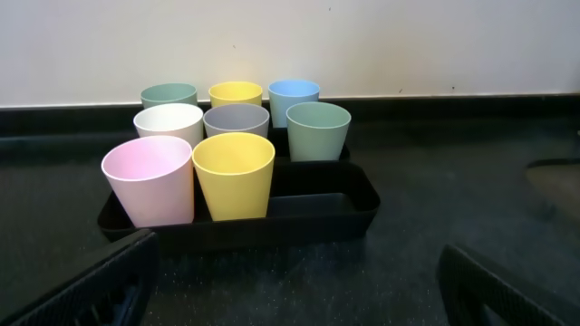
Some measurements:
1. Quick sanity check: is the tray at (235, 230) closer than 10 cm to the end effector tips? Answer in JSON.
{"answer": false}
